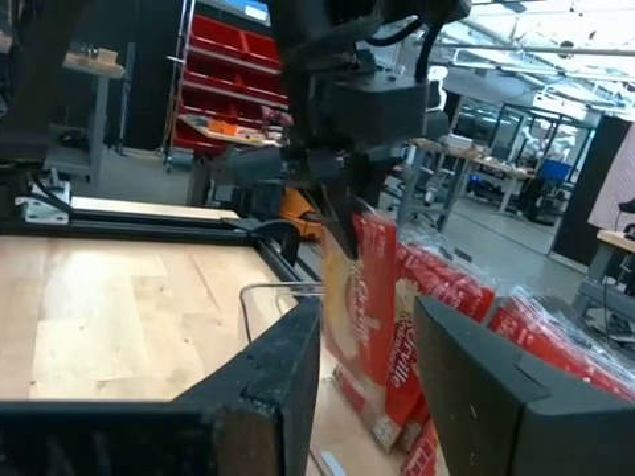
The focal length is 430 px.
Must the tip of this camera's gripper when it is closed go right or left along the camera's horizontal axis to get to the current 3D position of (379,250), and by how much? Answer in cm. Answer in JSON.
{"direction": "right", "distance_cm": 3.1}

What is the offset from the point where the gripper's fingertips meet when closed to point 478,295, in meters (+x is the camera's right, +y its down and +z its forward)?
(0.113, 0.026, 0.221)

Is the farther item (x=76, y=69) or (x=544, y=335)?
(x=76, y=69)

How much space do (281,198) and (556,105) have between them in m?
4.155

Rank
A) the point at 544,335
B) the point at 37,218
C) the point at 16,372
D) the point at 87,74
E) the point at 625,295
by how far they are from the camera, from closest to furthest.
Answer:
the point at 544,335, the point at 16,372, the point at 37,218, the point at 625,295, the point at 87,74

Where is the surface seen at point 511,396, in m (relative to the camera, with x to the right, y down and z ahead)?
(0.027, 0.022, 0.060)

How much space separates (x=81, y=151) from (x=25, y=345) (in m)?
3.078

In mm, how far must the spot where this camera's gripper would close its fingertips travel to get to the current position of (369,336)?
233

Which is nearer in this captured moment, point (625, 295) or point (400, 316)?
point (400, 316)

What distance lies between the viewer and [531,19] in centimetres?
506.6

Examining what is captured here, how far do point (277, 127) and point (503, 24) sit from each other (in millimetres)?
3523

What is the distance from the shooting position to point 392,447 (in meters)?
0.360

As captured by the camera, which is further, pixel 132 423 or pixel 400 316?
pixel 400 316

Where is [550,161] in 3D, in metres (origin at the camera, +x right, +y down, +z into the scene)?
(2.967, -0.965, 5.369)

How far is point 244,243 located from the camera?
730 mm

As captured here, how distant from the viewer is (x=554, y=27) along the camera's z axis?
16.397 feet

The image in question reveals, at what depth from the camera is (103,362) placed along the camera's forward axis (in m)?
0.384

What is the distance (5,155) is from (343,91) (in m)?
0.465

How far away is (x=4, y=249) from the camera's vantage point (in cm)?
52.6

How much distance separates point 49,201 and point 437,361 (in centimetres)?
67.8

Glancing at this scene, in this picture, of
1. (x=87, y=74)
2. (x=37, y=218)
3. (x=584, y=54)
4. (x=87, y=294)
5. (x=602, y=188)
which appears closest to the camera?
(x=87, y=294)

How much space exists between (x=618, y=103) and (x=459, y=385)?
20.528 ft

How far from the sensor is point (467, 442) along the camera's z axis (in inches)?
2.92

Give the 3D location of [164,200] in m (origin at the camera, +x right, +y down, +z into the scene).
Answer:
(-1.126, -0.278, 3.174)

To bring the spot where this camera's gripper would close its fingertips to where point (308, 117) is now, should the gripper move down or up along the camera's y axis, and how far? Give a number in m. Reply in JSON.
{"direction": "up", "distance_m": 0.102}

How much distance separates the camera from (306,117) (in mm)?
296

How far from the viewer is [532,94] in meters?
5.364
